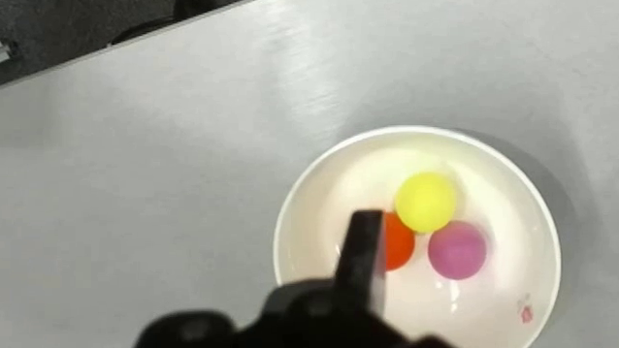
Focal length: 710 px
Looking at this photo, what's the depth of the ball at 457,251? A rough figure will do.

18 in from the camera.

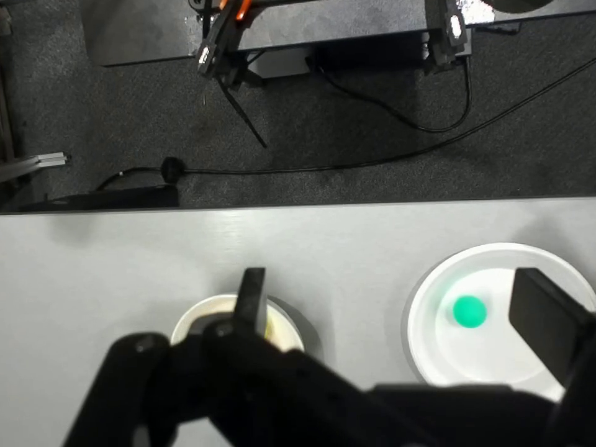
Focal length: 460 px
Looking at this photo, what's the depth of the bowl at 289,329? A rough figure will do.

24 in from the camera.

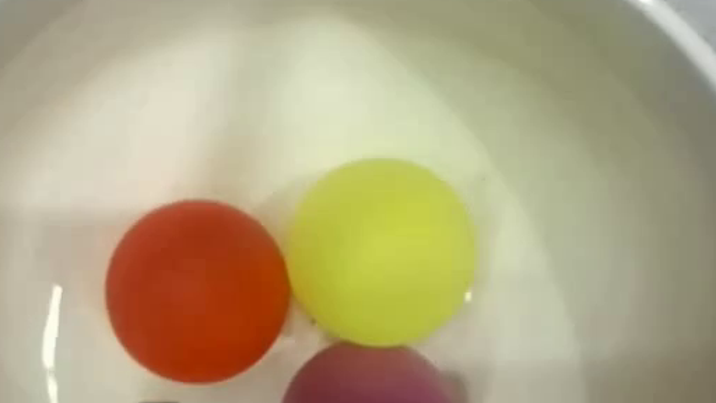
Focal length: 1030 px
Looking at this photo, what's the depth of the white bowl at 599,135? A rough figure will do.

8 in from the camera.

